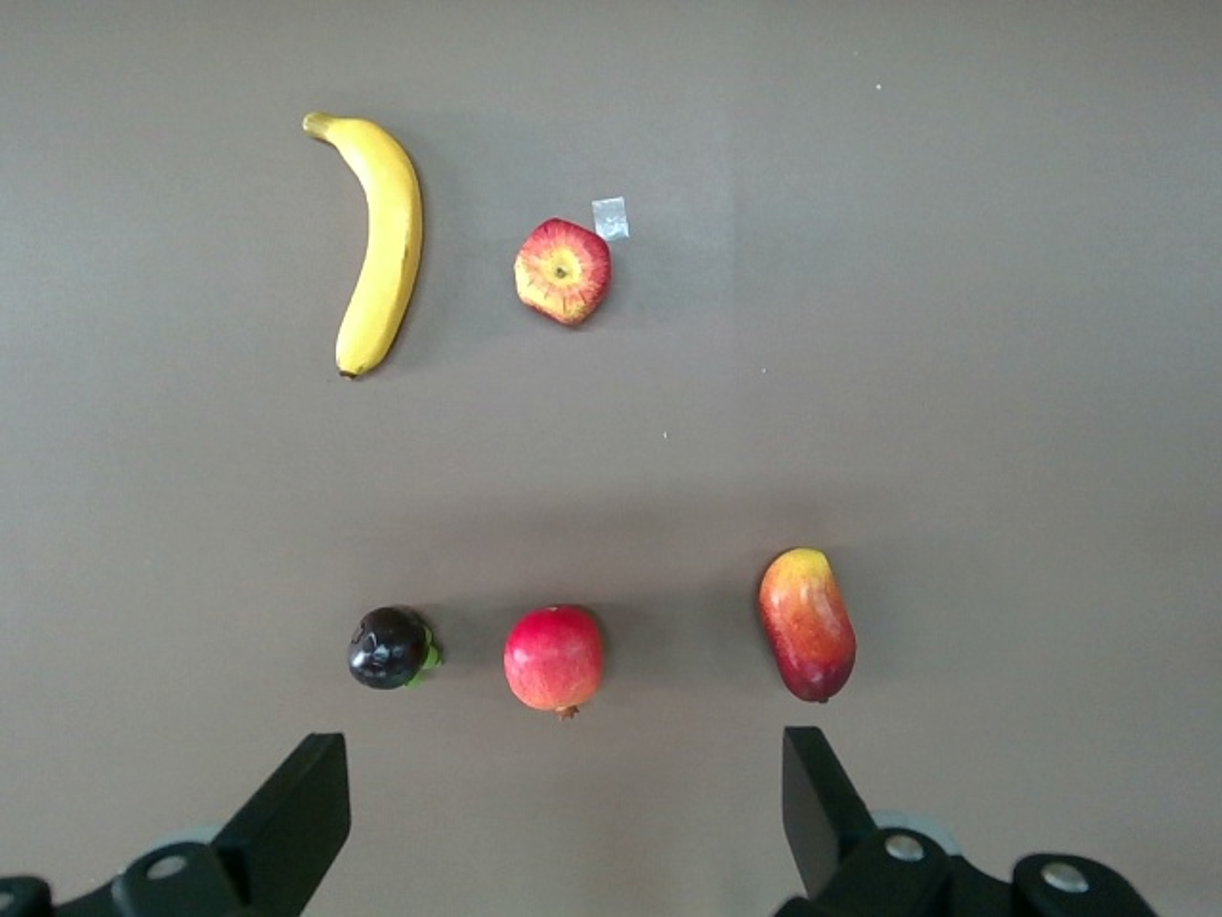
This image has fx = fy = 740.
Question: Tell me the distance from the viewpoint to the banana. Round it. Tell me briefly.
Answer: It's roughly 0.52 metres from the lens.

Question: Tell me the distance from the viewpoint to the red apple at [562, 266]. Round it. Tell me briefly.
Answer: It's roughly 0.52 metres from the lens.

Question: For my lab report, what is the width of the red apple at [562, 266]? Round it. Tell me briefly.
Answer: It measures about 0.06 metres.

Question: what is distance between the red apple at [562, 266] and the banana at [384, 170]
Round it. Tell me briefly.
Answer: Approximately 0.14 metres.

